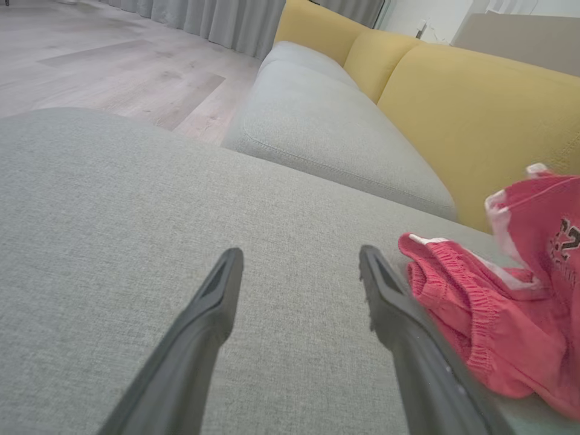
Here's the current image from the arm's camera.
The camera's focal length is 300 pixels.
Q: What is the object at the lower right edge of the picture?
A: A crumpled pinkish-red fabric item
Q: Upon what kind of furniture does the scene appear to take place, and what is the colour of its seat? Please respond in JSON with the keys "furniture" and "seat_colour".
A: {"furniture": "sofa", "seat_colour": "grey"}
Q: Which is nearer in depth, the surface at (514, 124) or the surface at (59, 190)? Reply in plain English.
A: That's the surface at (59, 190).
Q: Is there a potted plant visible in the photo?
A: No, there is no potted plant visible in the photo.
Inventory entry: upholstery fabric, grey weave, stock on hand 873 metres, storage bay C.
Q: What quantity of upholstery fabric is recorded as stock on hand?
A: The recorded stock on hand is 873 metres.
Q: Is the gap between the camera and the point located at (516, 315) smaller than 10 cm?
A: nope
